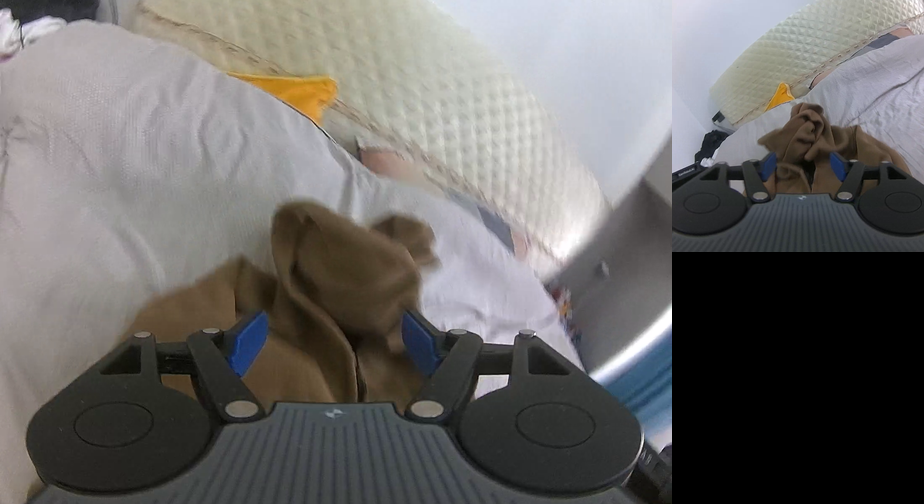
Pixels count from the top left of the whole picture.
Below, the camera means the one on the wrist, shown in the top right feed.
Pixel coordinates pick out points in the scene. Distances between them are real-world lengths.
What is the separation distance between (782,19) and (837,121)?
719 mm

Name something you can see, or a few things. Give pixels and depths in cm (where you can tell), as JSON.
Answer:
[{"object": "cream quilted headboard", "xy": [800, 48], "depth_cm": 73.4}, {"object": "hoodie", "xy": [810, 128]}, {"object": "yellow cloth", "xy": [781, 95], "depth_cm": 83.4}]

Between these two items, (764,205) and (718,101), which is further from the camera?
(718,101)

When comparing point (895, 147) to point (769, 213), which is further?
point (895, 147)

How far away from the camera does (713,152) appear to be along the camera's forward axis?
3.560 ft

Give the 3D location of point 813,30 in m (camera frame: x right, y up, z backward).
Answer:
(0.085, 0.532, -0.673)

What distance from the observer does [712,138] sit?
44.16 inches

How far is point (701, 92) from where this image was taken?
3.388 ft

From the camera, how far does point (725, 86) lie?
0.913 meters

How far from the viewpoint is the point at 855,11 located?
22.49 inches

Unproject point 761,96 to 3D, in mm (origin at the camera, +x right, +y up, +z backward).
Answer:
(-243, 193, -909)

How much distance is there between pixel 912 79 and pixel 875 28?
0.444m

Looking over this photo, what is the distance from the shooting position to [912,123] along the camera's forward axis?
0.282 metres

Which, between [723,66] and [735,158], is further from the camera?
[723,66]

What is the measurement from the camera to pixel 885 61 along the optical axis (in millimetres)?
437

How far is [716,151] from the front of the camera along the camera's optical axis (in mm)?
966

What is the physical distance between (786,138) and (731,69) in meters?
0.761

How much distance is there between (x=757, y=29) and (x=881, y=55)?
759 millimetres
